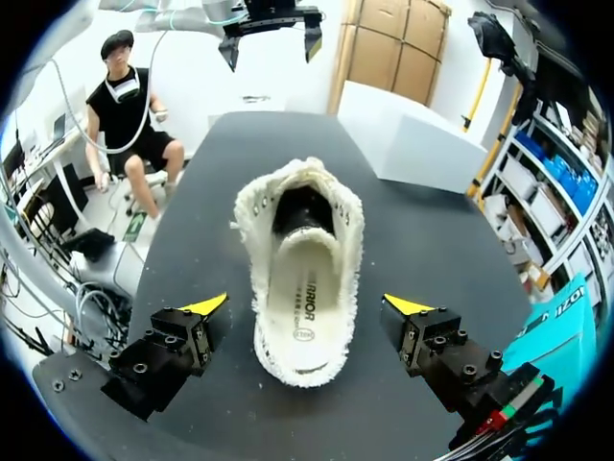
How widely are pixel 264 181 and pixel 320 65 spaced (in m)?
1.449

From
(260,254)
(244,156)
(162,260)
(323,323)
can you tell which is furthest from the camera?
(244,156)

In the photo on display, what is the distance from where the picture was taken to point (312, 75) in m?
1.144

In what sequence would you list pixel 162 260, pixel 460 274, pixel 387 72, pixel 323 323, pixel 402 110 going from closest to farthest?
pixel 323 323
pixel 162 260
pixel 460 274
pixel 402 110
pixel 387 72

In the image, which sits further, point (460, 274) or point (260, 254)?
point (460, 274)

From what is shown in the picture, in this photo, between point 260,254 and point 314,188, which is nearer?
point 260,254

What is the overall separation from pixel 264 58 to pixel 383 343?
5.195ft

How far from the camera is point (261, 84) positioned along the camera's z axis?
1161 mm

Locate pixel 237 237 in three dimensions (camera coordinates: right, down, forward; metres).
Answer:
(-0.084, 0.012, 0.235)

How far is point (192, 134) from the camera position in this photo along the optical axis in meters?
1.365

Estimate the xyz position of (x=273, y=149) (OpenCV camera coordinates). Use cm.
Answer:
(-7.0, -16.4, 39.9)

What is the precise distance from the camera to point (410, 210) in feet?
1.063

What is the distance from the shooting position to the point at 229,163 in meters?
0.343

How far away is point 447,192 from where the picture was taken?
40.6 centimetres

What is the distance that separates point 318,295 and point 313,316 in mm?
21

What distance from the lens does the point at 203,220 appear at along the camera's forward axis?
245mm

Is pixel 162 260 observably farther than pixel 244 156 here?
No

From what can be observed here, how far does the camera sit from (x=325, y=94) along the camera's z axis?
1254mm

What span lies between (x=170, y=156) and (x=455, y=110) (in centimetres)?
207.3

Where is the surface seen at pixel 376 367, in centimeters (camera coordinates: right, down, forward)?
(6.5, 13.2, 15.2)

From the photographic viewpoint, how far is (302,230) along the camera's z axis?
149 mm

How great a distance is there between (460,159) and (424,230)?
22.6 centimetres

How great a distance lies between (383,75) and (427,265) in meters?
1.423
